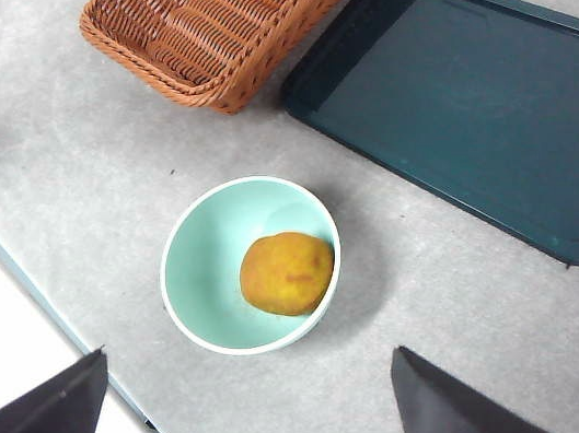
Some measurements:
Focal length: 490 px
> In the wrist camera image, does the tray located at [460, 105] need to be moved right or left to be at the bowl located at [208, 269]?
left
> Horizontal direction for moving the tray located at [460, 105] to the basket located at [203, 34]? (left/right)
left
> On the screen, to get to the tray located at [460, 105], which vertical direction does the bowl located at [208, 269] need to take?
up
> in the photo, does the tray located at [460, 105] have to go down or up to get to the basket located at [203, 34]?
up
